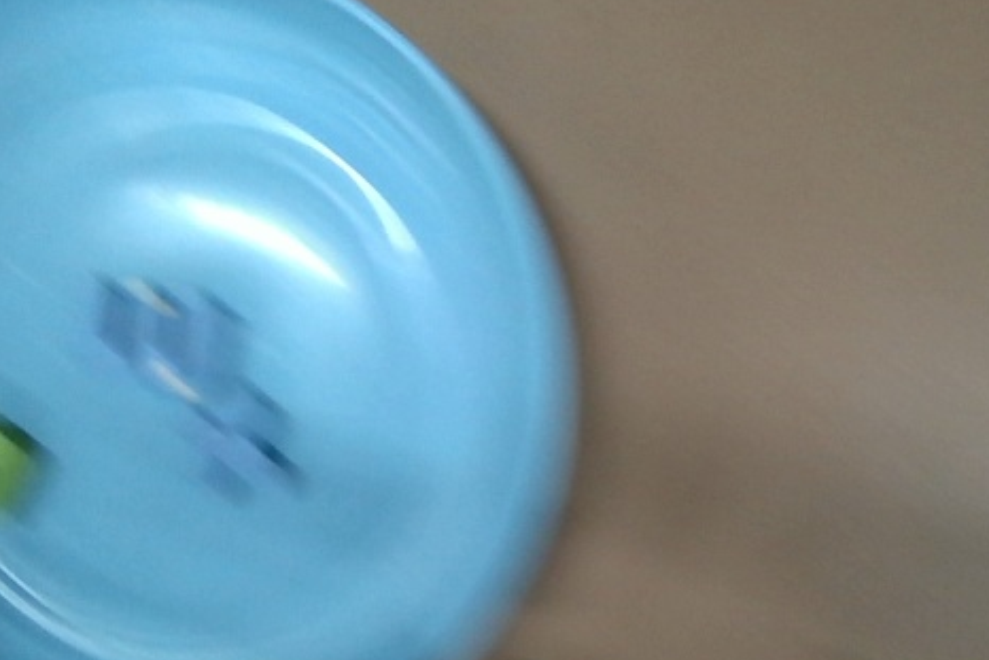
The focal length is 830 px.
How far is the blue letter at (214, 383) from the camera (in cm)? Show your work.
Physical size ~ 6.4 cm
Opposite edges: (134, 279), (288, 479)
Size in pixels = sqrt((288 - 134)**2 + (479 - 279)**2) = 252 px
Depth = focal length * physical size / size in pixels = 830 * 6.4 / 252 = 21.1 cm
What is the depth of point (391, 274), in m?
0.205
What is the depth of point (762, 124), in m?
0.200
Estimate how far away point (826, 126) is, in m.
0.200
